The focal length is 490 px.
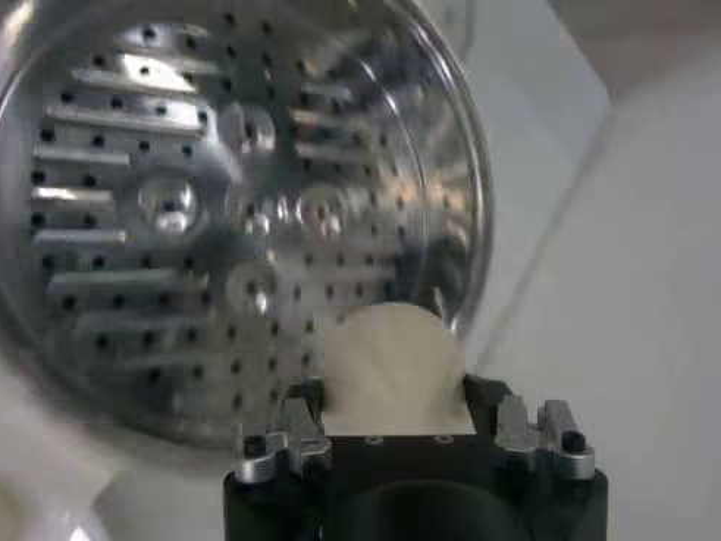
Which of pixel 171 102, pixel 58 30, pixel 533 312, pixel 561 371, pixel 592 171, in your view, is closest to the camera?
pixel 58 30

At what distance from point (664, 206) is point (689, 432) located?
0.937ft

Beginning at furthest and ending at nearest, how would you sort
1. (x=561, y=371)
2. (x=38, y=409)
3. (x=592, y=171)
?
(x=592, y=171) → (x=561, y=371) → (x=38, y=409)

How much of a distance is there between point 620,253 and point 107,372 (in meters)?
0.54

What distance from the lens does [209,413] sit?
30.8 cm

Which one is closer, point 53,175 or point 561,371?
point 53,175

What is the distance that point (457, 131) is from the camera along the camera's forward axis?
0.34 meters

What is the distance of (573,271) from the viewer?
0.60 metres

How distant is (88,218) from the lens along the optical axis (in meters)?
0.28

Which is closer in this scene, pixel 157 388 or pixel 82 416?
pixel 82 416

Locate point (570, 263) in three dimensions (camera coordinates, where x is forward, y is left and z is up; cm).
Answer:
(61.5, -27.1, 0.8)

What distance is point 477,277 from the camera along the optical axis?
12.70 inches

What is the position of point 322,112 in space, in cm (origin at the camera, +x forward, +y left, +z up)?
(35.9, 2.8, 11.6)

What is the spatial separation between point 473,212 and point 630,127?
0.51 meters

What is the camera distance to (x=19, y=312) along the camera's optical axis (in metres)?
0.26

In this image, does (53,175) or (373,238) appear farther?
(373,238)

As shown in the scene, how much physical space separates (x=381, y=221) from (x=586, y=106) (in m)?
0.53

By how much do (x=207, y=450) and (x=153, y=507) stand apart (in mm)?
214

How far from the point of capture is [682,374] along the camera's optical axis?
425mm

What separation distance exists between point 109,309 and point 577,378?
442 millimetres

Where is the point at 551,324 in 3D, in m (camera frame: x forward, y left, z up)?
(0.573, -0.230, -0.064)

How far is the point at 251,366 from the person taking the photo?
32.3 centimetres

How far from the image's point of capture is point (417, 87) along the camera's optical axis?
35.1 centimetres
